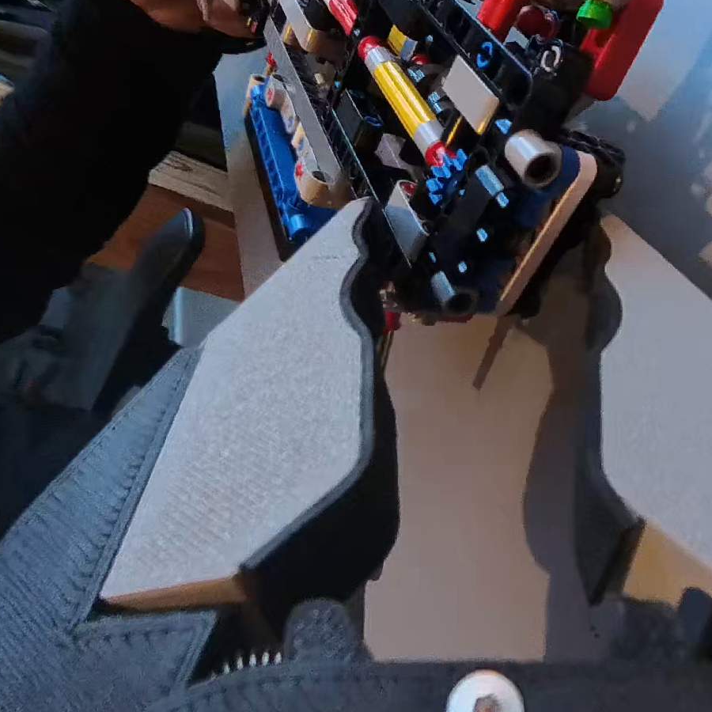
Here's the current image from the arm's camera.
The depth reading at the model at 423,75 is 145 millimeters.
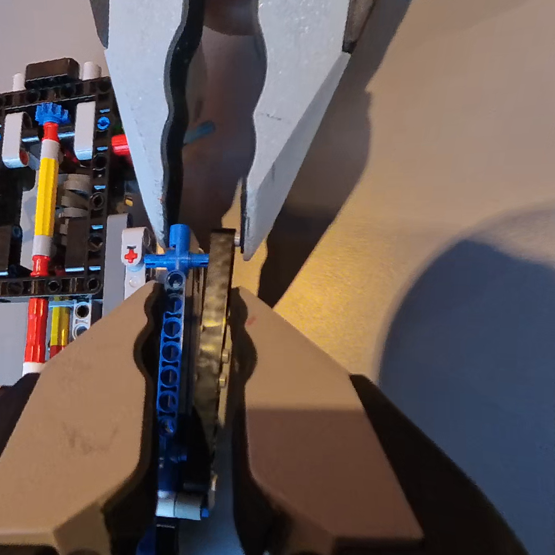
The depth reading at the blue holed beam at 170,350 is 138 millimeters.
